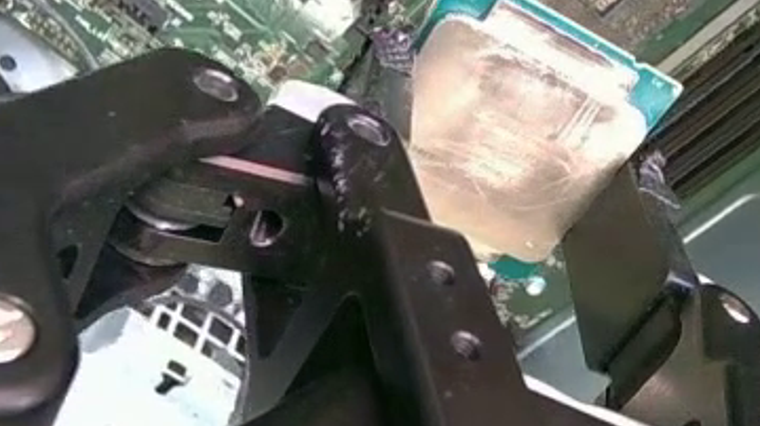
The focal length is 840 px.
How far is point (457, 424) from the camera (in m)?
0.07
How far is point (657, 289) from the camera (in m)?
0.13
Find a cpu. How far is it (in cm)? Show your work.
Location: (524, 121)
Endpoints: (411, 66), (602, 180)
Size in pixels = √((602 − 411)² + (180 − 66)²) = 222 px
Actual size ≈ 4.0 cm
Distance from the camera = focal length × actual size / size in pixels = 840 × 4.0 / 222 = 15.1 cm
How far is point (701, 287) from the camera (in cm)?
12.4
